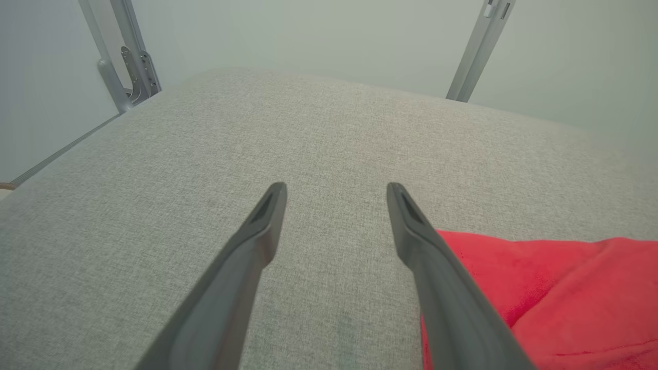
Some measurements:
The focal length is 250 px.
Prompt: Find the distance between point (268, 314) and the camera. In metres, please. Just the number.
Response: 0.157

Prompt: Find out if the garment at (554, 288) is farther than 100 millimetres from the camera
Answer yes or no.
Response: yes

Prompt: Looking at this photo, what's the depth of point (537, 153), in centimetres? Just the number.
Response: 29.8

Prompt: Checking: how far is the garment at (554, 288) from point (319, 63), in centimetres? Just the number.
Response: 68.6

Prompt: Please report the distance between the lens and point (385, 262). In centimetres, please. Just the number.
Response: 18.4

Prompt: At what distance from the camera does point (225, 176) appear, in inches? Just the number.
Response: 9.1

